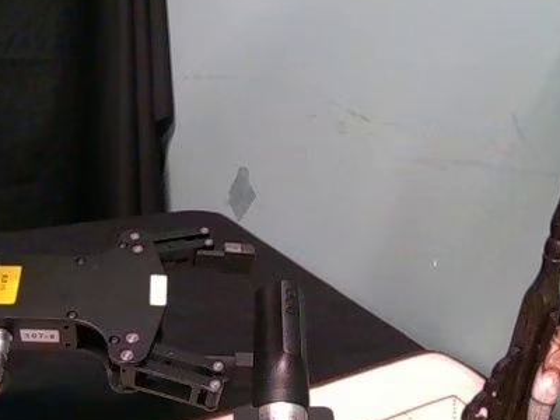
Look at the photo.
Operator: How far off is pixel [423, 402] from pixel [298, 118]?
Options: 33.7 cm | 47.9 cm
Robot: 33.7 cm
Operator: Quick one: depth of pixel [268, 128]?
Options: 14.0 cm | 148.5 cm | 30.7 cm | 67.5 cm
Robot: 67.5 cm
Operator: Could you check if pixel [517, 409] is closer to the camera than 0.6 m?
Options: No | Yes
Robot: Yes
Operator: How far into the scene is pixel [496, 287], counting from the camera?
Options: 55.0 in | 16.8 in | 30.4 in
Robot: 16.8 in
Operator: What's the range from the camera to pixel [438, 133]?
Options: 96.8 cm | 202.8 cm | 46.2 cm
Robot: 46.2 cm
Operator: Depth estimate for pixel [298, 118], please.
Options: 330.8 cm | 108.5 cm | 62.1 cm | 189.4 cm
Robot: 62.1 cm
